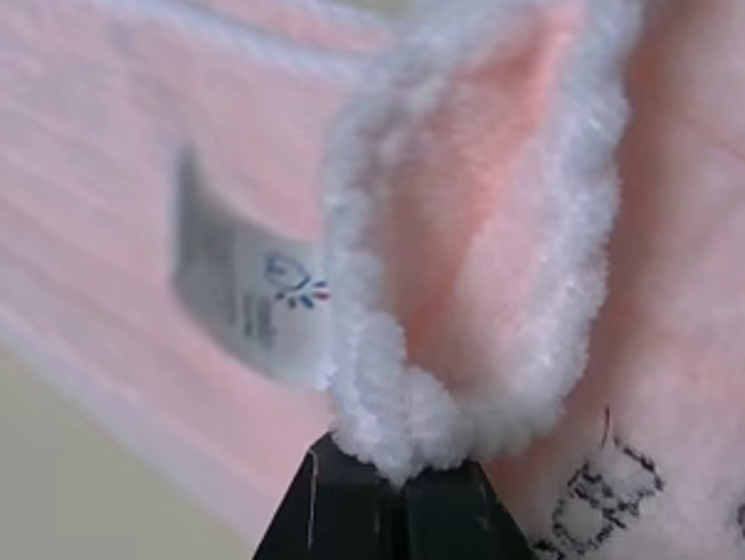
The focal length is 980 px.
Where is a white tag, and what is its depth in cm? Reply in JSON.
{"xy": [252, 289], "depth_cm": 22.5}
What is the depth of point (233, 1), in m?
0.289
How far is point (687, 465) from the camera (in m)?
0.136
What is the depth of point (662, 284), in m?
0.146
